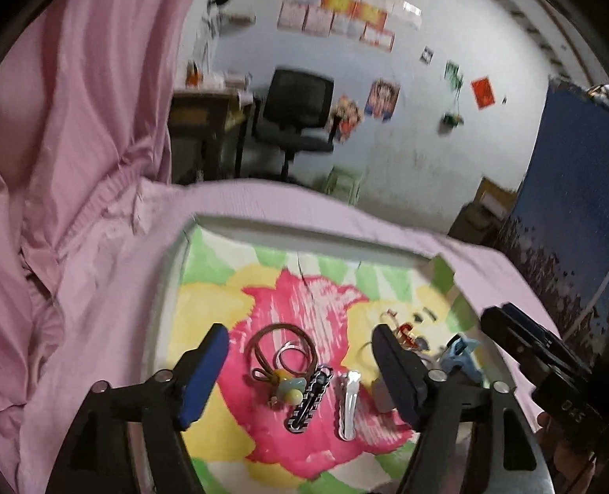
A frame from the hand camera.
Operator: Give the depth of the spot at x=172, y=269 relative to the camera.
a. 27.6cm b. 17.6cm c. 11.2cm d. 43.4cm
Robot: b
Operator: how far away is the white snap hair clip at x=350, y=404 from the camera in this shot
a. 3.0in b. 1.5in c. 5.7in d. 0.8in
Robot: c
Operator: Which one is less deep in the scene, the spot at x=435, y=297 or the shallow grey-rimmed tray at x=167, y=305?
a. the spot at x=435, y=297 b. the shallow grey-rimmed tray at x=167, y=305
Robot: b
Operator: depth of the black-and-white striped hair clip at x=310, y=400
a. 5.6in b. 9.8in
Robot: a
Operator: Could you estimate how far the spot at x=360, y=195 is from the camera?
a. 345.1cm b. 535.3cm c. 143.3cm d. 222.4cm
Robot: d
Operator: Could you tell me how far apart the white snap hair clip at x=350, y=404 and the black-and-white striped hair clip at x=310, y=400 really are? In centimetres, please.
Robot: 3.0cm
